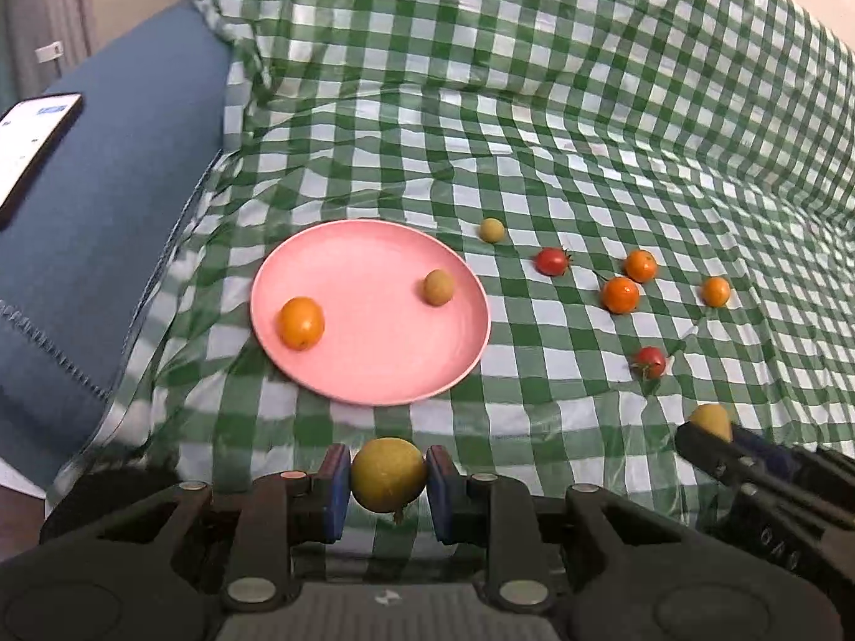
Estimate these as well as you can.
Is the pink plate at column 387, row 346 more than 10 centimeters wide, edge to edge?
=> yes
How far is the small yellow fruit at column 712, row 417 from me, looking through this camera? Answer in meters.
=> The distance between the lens and the small yellow fruit at column 712, row 417 is 0.194 meters.
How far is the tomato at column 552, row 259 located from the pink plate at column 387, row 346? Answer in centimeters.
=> From the tomato at column 552, row 259 to the pink plate at column 387, row 346 it is 21.2 centimeters.
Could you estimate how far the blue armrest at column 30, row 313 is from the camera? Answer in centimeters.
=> The depth of the blue armrest at column 30, row 313 is 20.8 centimeters.
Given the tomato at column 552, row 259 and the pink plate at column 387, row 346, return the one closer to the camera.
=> For the tomato at column 552, row 259 versus the pink plate at column 387, row 346, closer to the camera is the pink plate.
